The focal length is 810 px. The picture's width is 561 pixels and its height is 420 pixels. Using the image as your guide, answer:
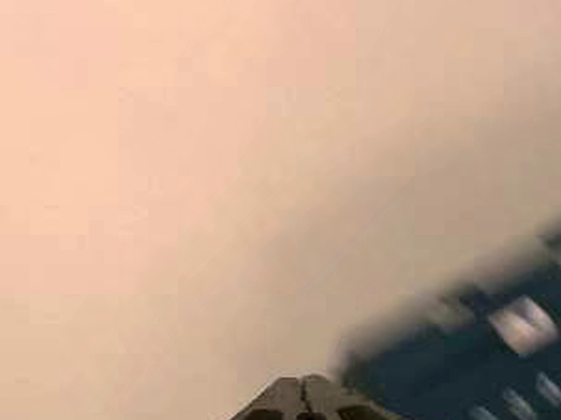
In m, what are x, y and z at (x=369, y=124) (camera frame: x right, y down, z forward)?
(0.052, -0.050, 0.487)

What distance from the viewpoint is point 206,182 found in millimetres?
474

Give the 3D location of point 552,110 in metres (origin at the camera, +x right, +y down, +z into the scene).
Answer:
(0.161, -0.059, 0.488)

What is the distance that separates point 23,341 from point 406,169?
0.239m

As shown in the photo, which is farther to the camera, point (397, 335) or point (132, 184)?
point (132, 184)

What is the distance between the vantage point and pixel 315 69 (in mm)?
504

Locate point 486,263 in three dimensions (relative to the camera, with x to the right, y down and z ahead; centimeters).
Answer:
(11.3, 3.0, 44.8)

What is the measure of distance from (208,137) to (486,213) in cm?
16.8

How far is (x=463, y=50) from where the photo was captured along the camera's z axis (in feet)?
1.663

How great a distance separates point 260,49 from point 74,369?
0.227 metres

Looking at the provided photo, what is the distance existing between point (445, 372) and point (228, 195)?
0.602 feet

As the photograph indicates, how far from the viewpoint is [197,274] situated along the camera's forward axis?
17.70 inches

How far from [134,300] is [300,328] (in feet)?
0.309

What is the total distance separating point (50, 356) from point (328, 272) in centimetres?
16.0

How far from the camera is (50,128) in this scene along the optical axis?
19.37 inches

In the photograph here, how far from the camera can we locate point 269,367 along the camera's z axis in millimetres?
427

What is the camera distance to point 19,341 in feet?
1.430

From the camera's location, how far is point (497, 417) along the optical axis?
32.8cm

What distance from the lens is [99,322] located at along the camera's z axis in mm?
439
